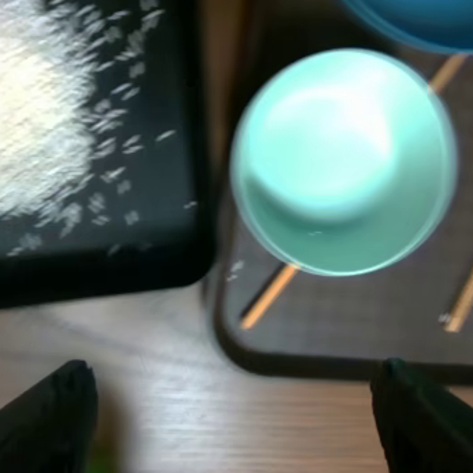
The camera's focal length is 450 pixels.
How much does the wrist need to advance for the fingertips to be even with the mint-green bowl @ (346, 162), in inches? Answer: 8.0
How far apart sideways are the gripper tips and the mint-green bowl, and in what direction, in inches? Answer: right: 2.9
